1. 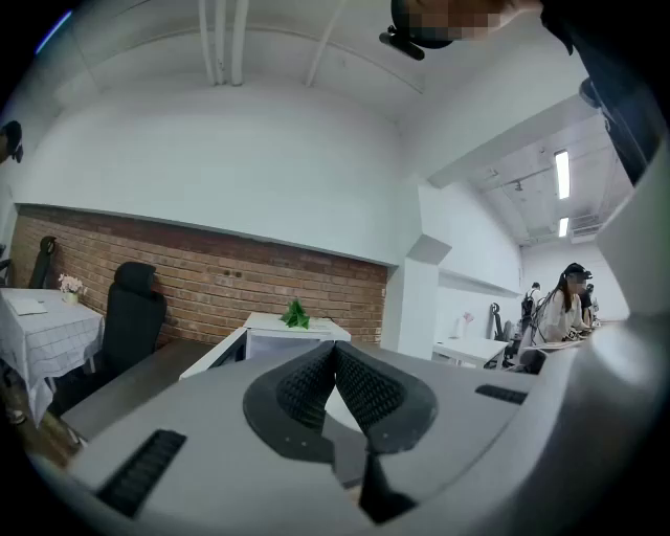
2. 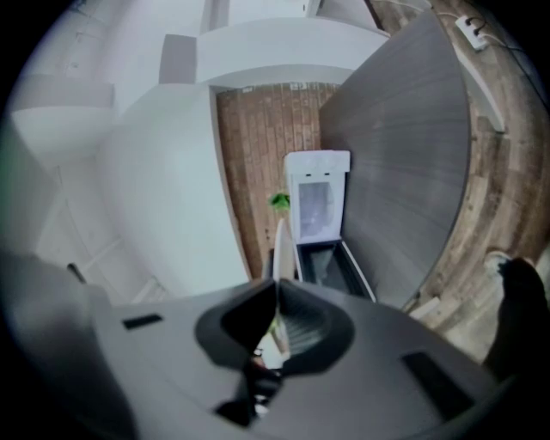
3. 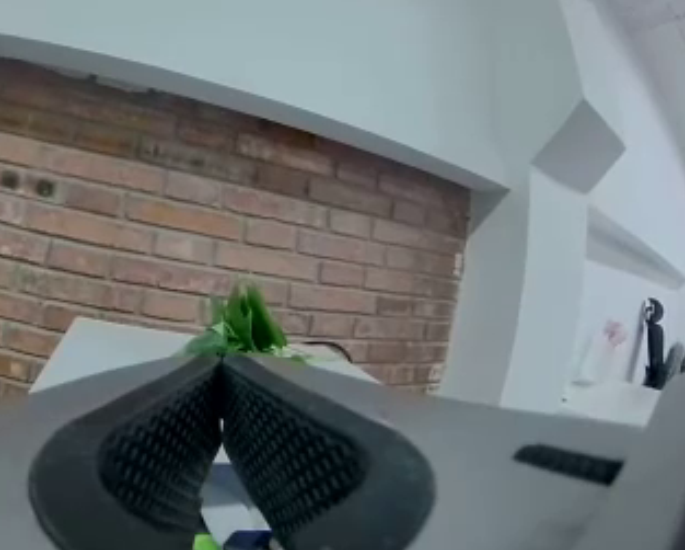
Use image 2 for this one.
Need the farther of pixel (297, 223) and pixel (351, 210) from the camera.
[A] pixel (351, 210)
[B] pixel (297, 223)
B
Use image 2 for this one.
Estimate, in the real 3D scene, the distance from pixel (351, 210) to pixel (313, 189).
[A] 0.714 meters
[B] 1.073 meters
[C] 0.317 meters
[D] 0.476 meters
C
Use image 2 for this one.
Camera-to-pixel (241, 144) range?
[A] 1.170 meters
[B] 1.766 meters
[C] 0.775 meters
C
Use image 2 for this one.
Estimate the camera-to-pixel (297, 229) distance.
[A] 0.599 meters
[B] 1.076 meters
A
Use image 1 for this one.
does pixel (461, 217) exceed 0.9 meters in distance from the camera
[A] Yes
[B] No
A
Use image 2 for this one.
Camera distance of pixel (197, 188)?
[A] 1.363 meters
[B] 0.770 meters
B
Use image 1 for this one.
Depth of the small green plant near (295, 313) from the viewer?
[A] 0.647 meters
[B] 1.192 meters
A
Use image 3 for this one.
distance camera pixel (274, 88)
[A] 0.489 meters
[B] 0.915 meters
A
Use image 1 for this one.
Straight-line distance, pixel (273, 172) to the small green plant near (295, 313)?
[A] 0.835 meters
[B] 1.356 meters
A
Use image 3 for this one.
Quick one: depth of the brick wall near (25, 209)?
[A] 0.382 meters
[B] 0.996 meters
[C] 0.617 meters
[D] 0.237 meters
A
